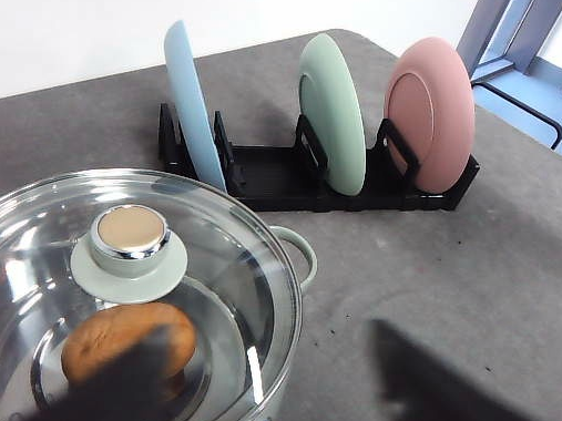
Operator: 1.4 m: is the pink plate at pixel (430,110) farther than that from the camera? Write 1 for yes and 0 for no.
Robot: 0
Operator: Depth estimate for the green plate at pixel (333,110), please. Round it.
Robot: 56 cm
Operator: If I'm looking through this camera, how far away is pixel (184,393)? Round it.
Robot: 41 cm
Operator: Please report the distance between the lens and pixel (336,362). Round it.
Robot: 49 cm
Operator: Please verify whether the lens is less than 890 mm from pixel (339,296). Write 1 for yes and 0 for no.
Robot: 1
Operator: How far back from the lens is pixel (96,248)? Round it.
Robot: 30 cm
